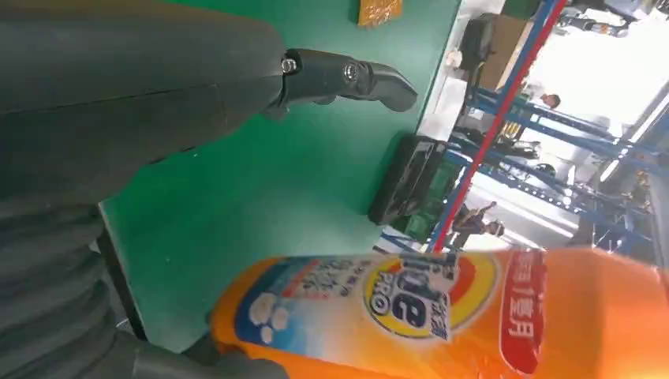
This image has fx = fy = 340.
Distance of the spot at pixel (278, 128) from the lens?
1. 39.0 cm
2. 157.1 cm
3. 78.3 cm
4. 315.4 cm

1

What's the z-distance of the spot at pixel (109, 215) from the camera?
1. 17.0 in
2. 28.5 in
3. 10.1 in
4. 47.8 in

3

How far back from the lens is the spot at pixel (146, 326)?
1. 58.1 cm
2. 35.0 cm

2

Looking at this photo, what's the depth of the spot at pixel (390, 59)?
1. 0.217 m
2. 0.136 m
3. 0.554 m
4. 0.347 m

3

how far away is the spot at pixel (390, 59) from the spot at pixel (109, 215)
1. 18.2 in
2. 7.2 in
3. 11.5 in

1

